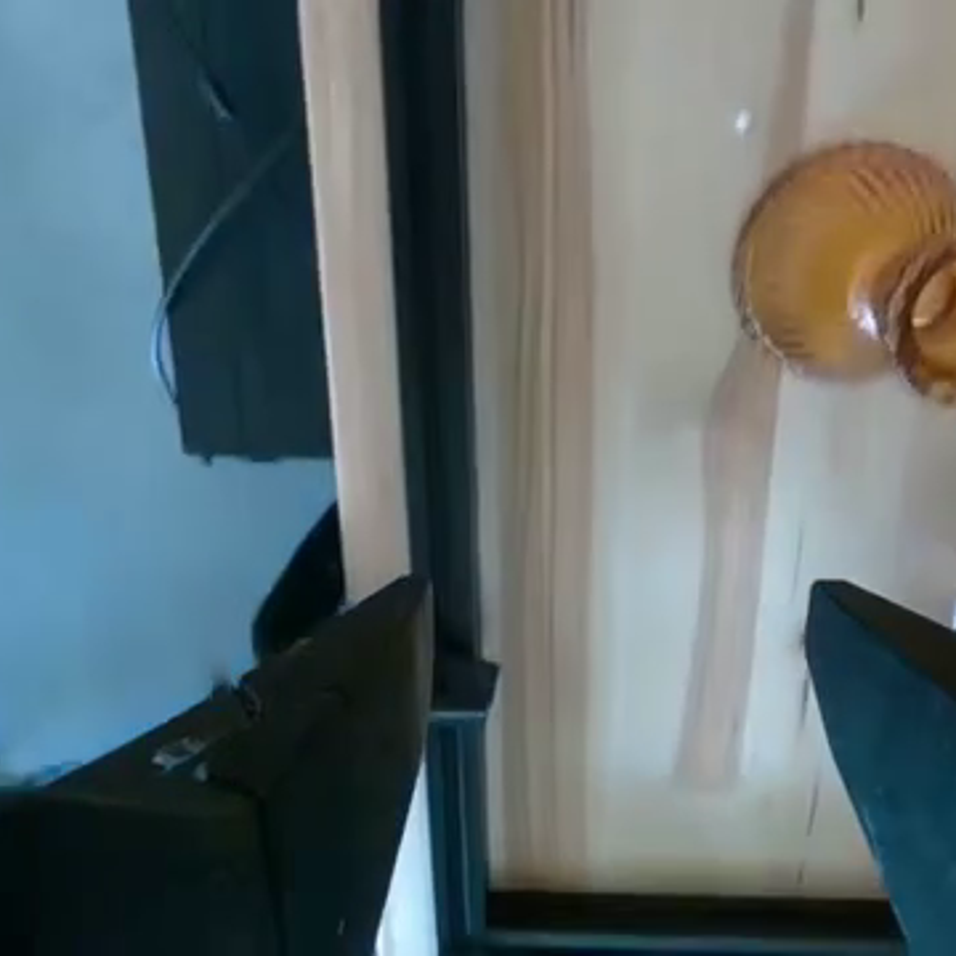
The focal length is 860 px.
Give the two-axis move, ignoring depth, that centers the gripper on the amber holder near (898, 266). In millimeters, please.
right: 63 mm, up: 37 mm
how far forward along the approach axis is the amber holder near (898, 266) relative to the finger tips
In millimeters, please.
94 mm
